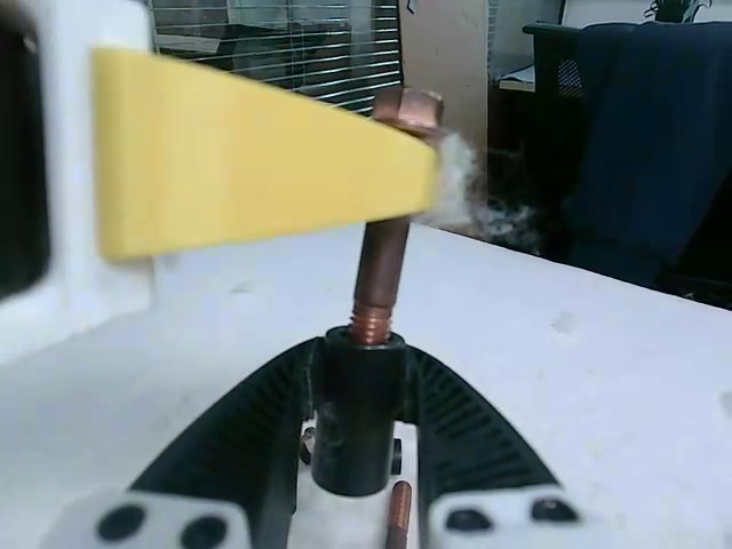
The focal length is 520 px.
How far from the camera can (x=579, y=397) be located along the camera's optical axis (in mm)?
279

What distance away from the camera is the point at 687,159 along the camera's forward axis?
0.34 meters

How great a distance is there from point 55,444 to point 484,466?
0.25m

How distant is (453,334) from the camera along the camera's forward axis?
1.065 feet

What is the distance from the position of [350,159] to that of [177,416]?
0.23 meters

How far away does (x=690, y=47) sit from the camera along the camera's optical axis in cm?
33.0

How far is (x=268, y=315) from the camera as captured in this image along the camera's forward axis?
1.132 feet

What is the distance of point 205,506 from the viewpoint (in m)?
0.08

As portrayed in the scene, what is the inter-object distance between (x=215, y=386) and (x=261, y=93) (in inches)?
9.69

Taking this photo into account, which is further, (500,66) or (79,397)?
(500,66)

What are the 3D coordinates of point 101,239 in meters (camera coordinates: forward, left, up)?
(0.064, 0.032, 0.003)

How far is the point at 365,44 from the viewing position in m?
0.87

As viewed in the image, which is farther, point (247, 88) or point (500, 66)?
point (500, 66)

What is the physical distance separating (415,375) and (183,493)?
59 millimetres

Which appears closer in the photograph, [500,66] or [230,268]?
[230,268]

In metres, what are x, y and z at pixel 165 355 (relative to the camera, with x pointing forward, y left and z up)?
(0.313, 0.118, -0.053)

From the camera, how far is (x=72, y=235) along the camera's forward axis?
0.06 metres
